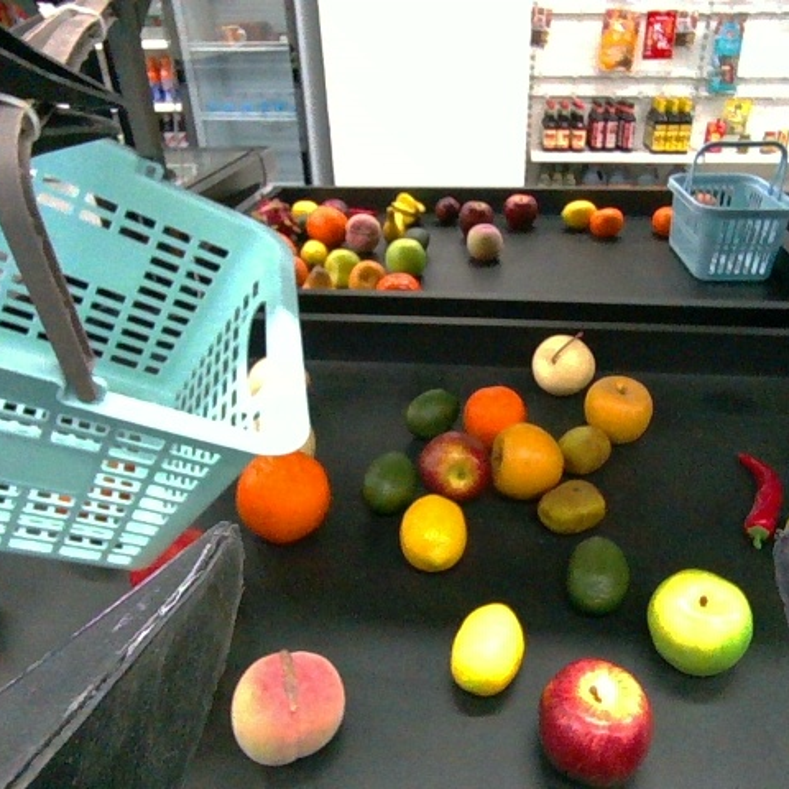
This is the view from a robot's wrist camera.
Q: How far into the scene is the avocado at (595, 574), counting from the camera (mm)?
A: I'd say 605 mm.
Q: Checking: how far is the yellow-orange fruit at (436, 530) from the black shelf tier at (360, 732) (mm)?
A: Estimated: 198 mm.
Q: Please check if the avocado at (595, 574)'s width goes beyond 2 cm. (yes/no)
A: Yes.
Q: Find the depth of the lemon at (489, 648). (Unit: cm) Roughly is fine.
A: It's about 53 cm away.
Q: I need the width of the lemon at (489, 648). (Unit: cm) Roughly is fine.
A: It measures about 6 cm.
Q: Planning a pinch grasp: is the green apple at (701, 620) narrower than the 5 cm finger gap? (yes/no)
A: No.
